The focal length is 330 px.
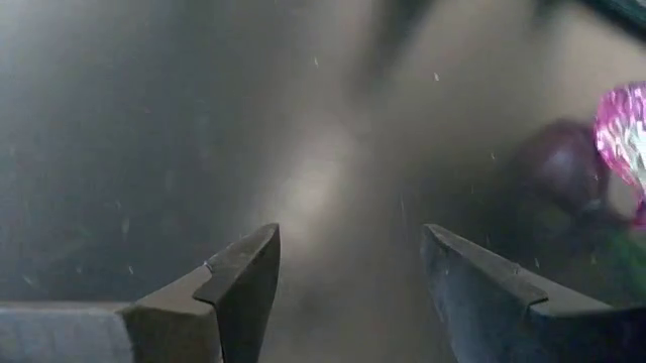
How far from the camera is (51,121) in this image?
17.9 cm

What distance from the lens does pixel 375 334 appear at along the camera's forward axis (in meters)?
0.192

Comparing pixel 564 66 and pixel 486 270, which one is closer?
pixel 486 270

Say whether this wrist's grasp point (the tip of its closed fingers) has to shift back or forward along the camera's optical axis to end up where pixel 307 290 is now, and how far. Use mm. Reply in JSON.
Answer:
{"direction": "forward", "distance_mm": 80}

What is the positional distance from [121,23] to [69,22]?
28mm

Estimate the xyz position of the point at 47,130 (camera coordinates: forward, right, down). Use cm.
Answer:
(17.8, -15.2, -3.0)

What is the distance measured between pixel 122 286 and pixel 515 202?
26.2 cm

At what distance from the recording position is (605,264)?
250 millimetres

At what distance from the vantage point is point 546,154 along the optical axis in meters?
0.266

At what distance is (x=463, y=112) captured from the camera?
0.256m

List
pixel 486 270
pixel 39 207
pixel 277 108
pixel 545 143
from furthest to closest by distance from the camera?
pixel 545 143, pixel 277 108, pixel 39 207, pixel 486 270

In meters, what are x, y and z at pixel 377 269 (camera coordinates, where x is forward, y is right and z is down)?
(0.203, 0.032, 0.053)

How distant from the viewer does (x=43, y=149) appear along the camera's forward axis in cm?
17.5

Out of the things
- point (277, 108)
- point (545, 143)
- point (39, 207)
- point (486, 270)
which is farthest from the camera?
point (545, 143)

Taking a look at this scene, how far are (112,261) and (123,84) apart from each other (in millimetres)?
105

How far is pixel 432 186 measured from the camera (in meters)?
0.230

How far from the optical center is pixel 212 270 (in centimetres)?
7.0

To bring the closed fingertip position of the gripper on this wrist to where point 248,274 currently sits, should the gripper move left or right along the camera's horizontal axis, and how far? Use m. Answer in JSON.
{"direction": "left", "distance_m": 0.027}

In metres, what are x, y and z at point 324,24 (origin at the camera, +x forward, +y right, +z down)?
(0.245, 0.000, -0.120)

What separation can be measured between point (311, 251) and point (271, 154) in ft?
0.214

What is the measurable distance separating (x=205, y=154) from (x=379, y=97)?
128 millimetres

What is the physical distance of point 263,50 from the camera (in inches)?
8.89

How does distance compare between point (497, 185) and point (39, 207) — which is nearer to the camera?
point (39, 207)

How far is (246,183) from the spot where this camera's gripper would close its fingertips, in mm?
107

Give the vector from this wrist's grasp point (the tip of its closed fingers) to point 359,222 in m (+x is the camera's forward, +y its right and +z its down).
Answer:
(0.099, 0.012, 0.005)

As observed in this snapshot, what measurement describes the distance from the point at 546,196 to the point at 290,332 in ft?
0.718

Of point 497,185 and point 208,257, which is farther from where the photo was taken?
point 497,185
